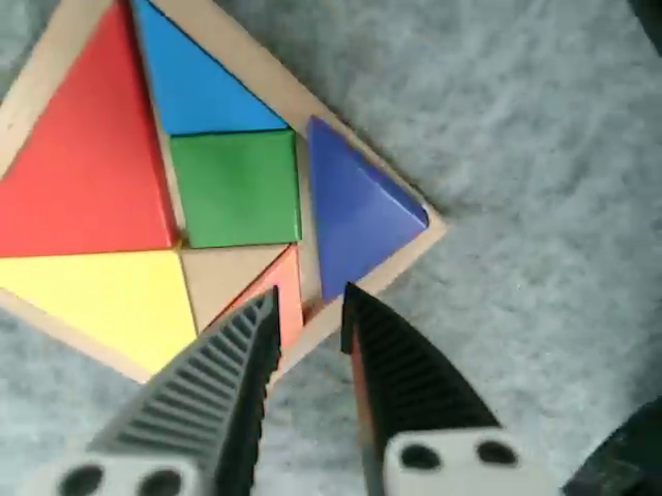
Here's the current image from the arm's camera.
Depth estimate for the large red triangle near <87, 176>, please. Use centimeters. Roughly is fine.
13

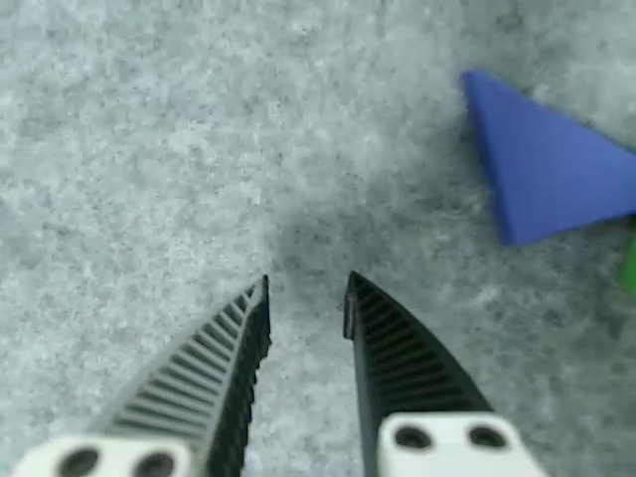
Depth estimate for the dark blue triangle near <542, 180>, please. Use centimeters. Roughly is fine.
11

